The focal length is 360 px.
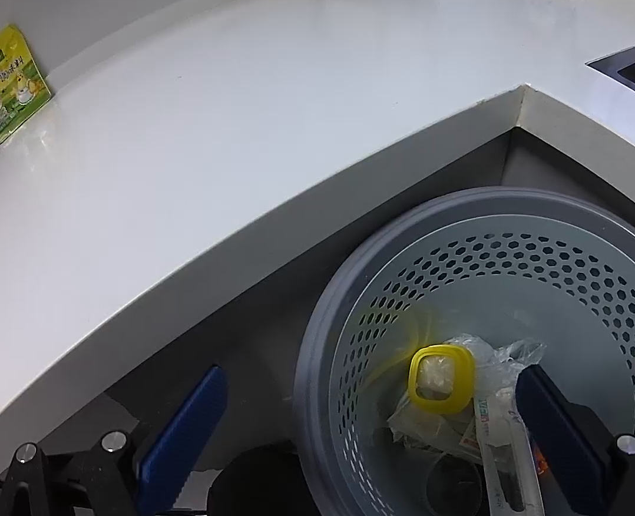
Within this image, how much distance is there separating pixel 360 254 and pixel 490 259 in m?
0.120

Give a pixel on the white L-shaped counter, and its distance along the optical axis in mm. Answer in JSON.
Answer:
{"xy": [231, 118], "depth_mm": 208}

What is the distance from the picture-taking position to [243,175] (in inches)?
6.61

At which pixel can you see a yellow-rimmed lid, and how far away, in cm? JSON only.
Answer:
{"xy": [440, 380], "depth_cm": 30.8}

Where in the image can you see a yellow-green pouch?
[10,86]

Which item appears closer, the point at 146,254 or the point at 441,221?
the point at 146,254

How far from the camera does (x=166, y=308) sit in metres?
0.146

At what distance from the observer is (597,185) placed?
192mm

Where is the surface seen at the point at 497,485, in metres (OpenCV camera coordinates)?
(0.133, 0.179, 0.214)

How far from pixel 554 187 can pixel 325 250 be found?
7.43 inches

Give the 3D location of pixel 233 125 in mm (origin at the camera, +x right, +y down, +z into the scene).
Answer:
(-52, -79, 202)

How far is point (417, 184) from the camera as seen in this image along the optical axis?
20.8 cm

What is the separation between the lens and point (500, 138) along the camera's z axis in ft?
0.779

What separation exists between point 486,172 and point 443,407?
0.220 metres

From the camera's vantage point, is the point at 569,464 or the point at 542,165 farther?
the point at 542,165

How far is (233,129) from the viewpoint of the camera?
0.651 feet

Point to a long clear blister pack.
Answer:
[508, 466]

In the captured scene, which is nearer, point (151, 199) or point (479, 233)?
point (151, 199)

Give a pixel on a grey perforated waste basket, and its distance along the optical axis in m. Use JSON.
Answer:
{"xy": [597, 248], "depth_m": 0.201}

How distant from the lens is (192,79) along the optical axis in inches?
10.79

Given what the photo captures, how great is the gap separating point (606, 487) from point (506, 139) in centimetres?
26.0

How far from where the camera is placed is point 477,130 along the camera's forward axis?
0.193 meters
